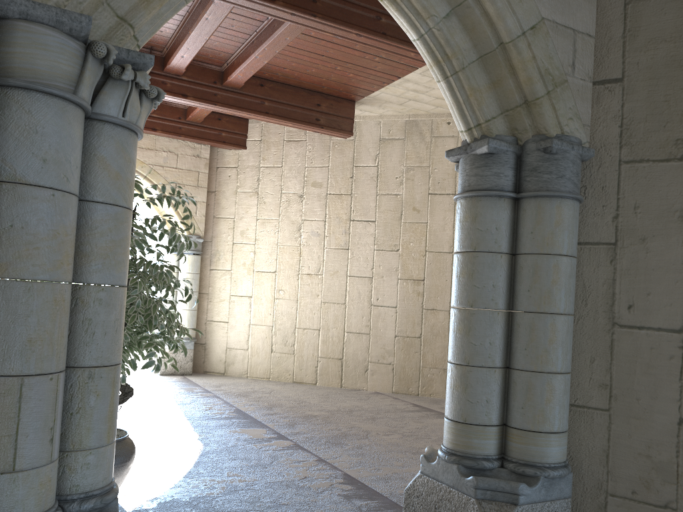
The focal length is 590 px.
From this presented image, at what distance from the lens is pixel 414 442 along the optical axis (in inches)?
179

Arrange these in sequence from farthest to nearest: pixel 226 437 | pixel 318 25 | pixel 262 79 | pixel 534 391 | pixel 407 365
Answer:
1. pixel 407 365
2. pixel 262 79
3. pixel 226 437
4. pixel 318 25
5. pixel 534 391

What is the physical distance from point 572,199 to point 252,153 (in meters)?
5.84

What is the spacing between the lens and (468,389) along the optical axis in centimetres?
239

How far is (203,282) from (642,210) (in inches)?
243

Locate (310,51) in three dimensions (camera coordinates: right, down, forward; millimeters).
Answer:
(-287, -2147, 5470)

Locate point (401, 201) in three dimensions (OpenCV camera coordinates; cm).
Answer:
(71, -98, 707)

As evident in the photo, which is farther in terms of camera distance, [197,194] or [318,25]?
[197,194]

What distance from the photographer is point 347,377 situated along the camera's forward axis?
7.15 meters

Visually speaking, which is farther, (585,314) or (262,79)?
(262,79)

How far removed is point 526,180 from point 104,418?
1777 mm

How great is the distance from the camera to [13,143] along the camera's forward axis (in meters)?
1.42

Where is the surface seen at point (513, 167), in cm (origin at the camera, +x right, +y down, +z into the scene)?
(70, -47, 240)

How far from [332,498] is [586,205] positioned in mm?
1945

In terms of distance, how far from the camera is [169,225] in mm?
7485

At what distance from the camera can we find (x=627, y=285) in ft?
7.83

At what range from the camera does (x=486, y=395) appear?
237 centimetres

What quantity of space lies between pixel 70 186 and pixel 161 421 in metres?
3.58

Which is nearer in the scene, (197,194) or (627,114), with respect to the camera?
(627,114)

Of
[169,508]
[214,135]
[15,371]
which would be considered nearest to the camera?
[15,371]

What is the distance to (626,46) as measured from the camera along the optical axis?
245cm

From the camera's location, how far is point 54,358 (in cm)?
150

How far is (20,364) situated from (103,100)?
75 centimetres
